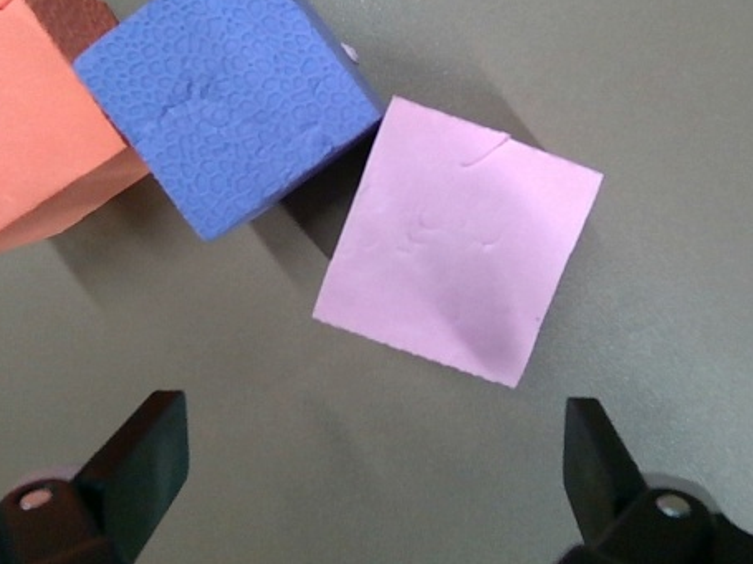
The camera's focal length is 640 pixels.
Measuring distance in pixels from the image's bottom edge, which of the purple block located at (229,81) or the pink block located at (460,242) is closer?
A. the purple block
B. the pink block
B. the pink block
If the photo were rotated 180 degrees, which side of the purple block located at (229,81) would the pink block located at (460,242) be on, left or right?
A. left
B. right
A. left
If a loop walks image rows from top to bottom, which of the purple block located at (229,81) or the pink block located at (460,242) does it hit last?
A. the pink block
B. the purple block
A. the pink block
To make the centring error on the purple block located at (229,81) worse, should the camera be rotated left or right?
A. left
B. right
B. right
